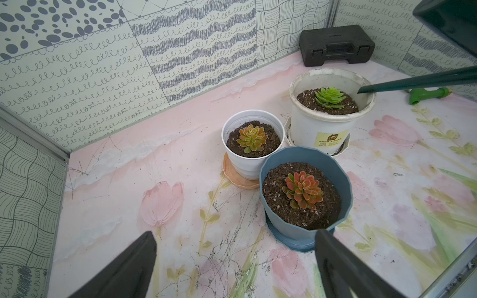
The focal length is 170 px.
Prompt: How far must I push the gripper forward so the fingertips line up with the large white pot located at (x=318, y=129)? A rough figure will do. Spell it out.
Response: Two hundred sixty-four millimetres

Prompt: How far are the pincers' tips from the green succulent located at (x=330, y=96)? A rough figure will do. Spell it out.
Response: Three hundred seventy-five millimetres

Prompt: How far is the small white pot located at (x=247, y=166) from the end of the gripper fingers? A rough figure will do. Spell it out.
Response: Two hundred thirty-six millimetres

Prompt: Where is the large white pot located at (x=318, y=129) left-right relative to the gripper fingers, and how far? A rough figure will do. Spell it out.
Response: Right one hundred seventy-five millimetres

